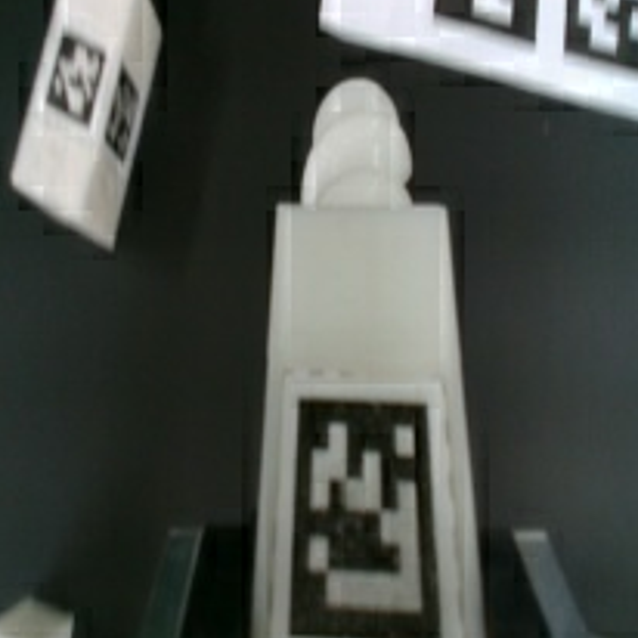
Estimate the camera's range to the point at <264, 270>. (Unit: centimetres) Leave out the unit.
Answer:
22.3
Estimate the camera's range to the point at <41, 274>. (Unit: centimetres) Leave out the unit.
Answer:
22.3
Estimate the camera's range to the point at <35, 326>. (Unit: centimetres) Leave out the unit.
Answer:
22.2
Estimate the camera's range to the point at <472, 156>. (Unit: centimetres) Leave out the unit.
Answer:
22.6
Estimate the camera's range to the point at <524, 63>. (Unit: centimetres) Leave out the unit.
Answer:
22.8
